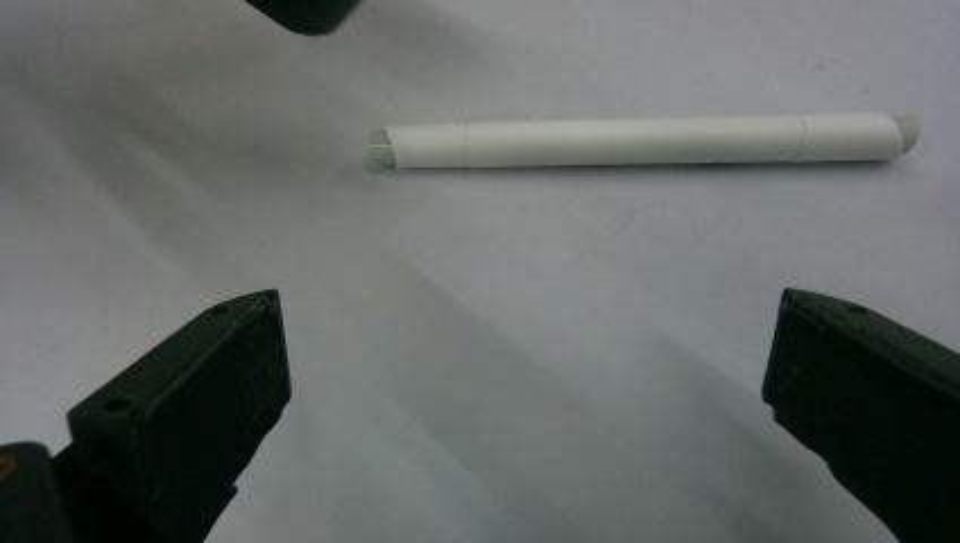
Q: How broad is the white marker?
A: 0.012 metres
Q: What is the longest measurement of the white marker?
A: 0.152 metres
